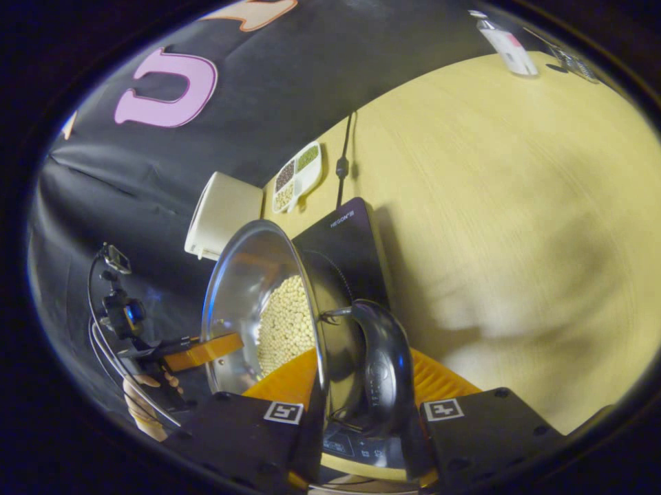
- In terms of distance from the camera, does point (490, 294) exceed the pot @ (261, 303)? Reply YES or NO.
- NO
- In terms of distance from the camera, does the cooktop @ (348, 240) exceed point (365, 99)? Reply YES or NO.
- NO
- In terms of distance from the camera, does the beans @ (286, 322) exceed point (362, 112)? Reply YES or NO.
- NO
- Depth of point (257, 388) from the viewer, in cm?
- about 8.4cm
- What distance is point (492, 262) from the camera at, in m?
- about 0.163m
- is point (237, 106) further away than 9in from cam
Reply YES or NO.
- YES
